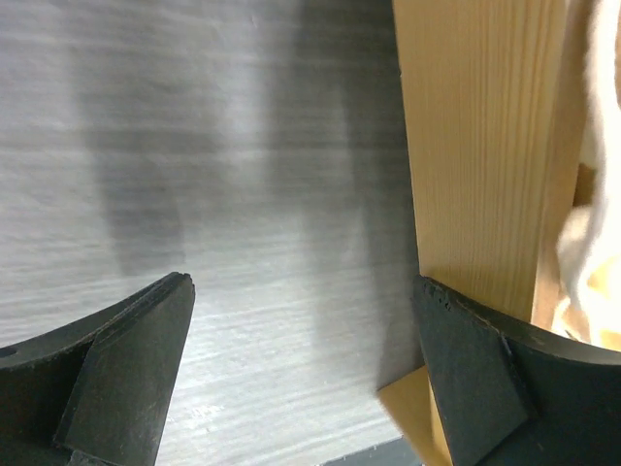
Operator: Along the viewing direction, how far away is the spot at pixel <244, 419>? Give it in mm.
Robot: 221 millimetres
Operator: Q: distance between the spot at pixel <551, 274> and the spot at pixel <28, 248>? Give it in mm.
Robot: 172 millimetres
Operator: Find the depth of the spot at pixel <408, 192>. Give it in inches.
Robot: 7.8 inches
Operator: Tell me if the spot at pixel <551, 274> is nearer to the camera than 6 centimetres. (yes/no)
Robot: no
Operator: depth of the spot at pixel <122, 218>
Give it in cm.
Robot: 14.7 centimetres
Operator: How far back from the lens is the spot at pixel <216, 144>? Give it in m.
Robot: 0.149 metres
